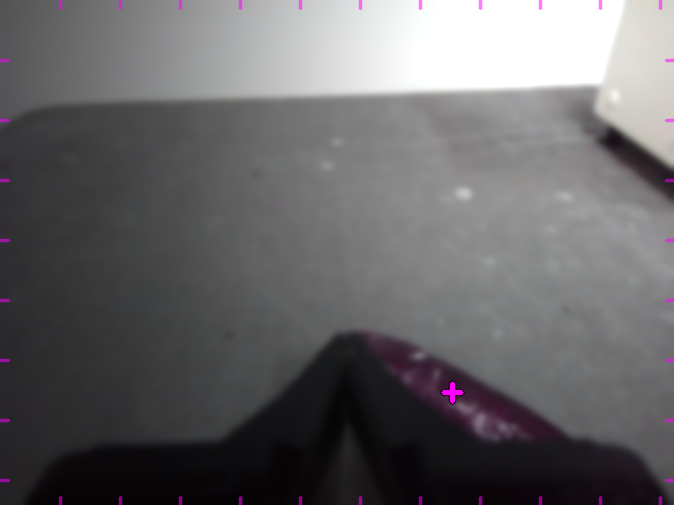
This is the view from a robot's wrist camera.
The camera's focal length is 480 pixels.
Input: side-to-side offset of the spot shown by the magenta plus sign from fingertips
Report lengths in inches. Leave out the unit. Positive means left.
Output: -1.8
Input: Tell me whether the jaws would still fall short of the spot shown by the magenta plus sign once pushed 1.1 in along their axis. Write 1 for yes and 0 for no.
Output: 1
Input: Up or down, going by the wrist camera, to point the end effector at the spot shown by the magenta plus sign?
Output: down
